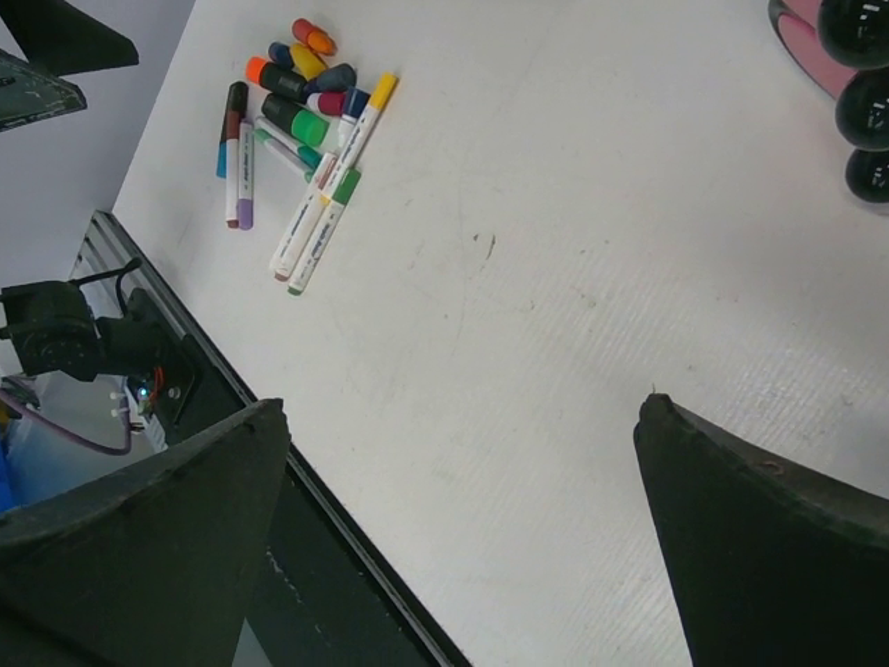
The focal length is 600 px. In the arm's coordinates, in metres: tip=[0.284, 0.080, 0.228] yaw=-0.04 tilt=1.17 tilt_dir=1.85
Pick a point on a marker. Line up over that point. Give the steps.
Marker: pixel (320, 239)
Spot straight below the gripper: (700, 432)
Gap right in the image ≈ -0.309 m
Gap up in the image ≈ 0.171 m
Image right, in the arm's axes = (cos(yaw), sin(yaw)) = (cos(-0.04), sin(-0.04)) = (0.999, -0.040)
Image up, in the arm's axes = (-sin(yaw), cos(yaw)) = (0.040, 0.999)
Move = gap right × image right + gap up × image up = -0.309 × (0.999, -0.040) + 0.171 × (0.040, 0.999) = (-0.302, 0.183) m
New position = tip + move = (0.284, 0.080) + (-0.302, 0.183) = (-0.018, 0.263) m
Distance to move = √((-0.302)² + 0.183²) = 0.353 m
Lined up before the move (within 0.02 m)? 0.353 ≥ 0.02, so no
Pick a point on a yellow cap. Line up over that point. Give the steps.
Yellow cap: pixel (385, 86)
Spot straight below the gripper: (700, 432)
Gap right in the image ≈ -0.230 m
Gap up in the image ≈ 0.286 m
Image right, in the arm's axes = (cos(yaw), sin(yaw)) = (cos(-0.04), sin(-0.04)) = (0.999, -0.040)
Image up, in the arm's axes = (-sin(yaw), cos(yaw)) = (0.040, 0.999)
Move = gap right × image right + gap up × image up = -0.230 × (0.999, -0.040) + 0.286 × (0.040, 0.999) = (-0.218, 0.295) m
New position = tip + move = (0.284, 0.080) + (-0.218, 0.295) = (0.066, 0.375) m
Distance to move = √((-0.218)² + 0.295²) = 0.367 m
Lined up before the move (within 0.02 m)? 0.367 ≥ 0.02, so no
